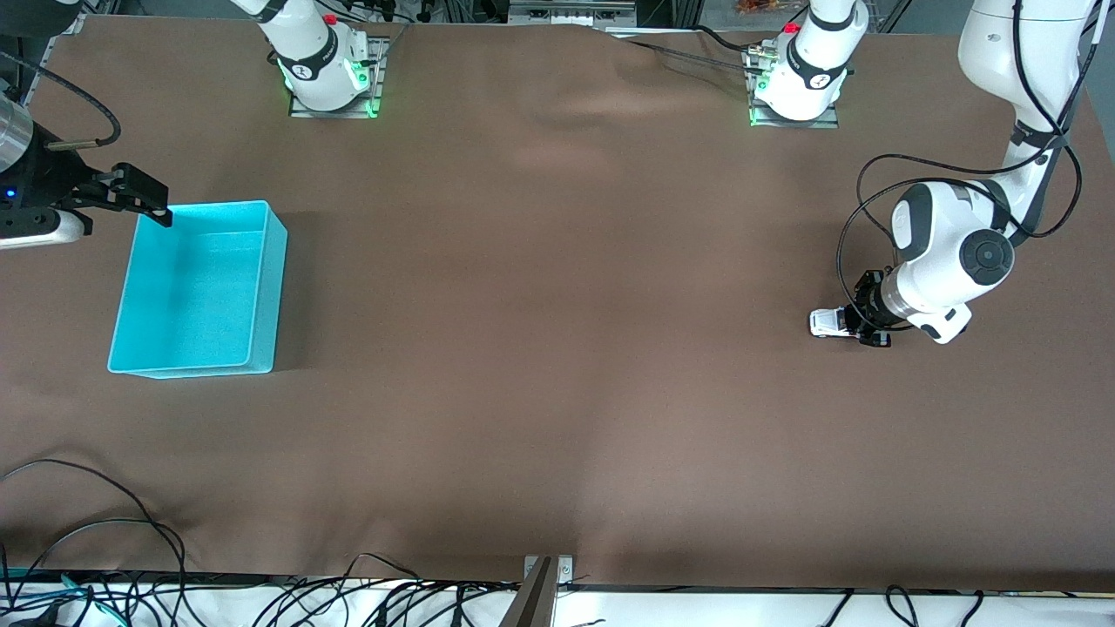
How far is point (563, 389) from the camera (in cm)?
105.9
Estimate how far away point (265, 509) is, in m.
0.99
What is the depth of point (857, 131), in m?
1.23
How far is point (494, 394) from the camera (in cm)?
105.2
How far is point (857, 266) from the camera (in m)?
1.14
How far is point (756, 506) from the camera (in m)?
0.99
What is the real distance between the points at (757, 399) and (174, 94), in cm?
140.6
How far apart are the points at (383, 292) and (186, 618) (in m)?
0.63
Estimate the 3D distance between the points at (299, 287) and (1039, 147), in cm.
120.1
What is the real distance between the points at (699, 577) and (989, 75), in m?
0.82
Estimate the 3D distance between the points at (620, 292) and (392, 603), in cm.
67.5
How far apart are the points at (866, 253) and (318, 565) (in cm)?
117.5
